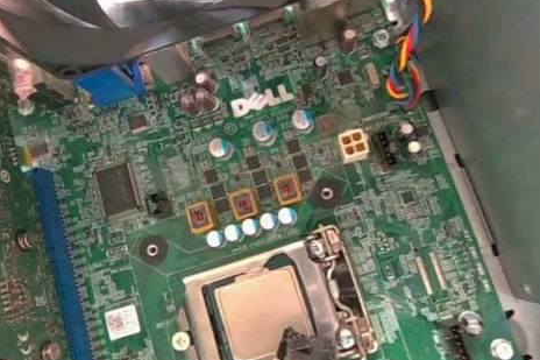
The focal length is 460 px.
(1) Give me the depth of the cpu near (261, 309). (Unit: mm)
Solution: 178 millimetres
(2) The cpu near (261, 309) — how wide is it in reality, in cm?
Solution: 3.2 centimetres
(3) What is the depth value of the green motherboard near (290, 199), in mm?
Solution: 185 millimetres
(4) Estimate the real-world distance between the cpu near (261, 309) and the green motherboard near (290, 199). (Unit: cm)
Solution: 4.4 centimetres
